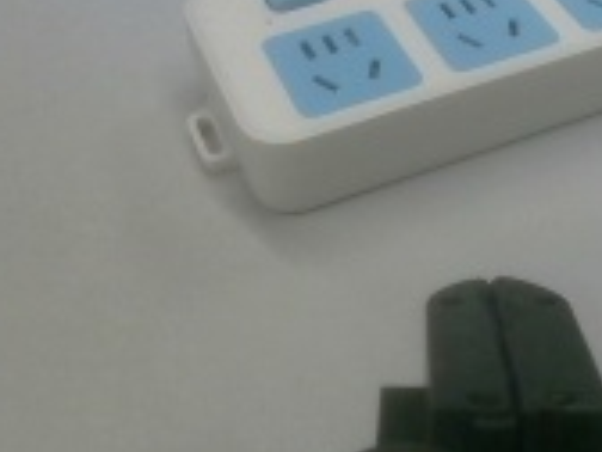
Depth of the strip at 478,30 from the viewer?
Answer: 21.7 centimeters
The strip at 478,30 is how far from point 259,295?
Answer: 9.5 centimeters
Tell me how far into the scene point 191,148 sits, measured from the camera.
Answer: 23.9 centimeters
Of the two, point 66,195 and point 109,399, which one is farther back?
Answer: point 66,195
Report the depth value at point 198,202.
Answer: 22.6 centimeters
What is the distance between point 102,184 and point 109,399, measured point to point?
Answer: 6.9 centimeters
Would you say point 363,260 lies more than 10 centimeters from where the camera is?
Answer: yes
Give the depth of point 259,295 relative to the camera.
Answer: 20.5 centimeters
